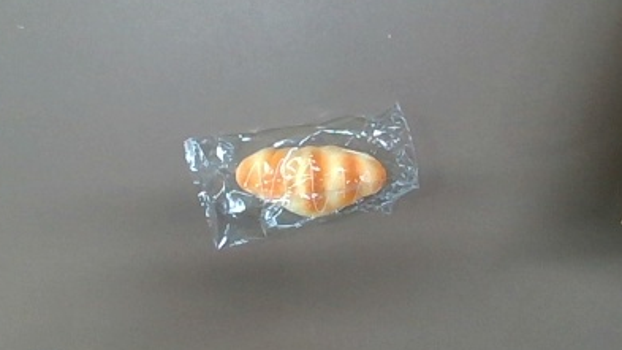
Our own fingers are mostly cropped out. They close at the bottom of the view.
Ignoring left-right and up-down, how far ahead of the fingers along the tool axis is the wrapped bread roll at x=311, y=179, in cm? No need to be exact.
37 centimetres
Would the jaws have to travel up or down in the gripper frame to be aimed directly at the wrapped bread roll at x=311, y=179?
down
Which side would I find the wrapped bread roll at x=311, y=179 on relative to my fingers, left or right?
right
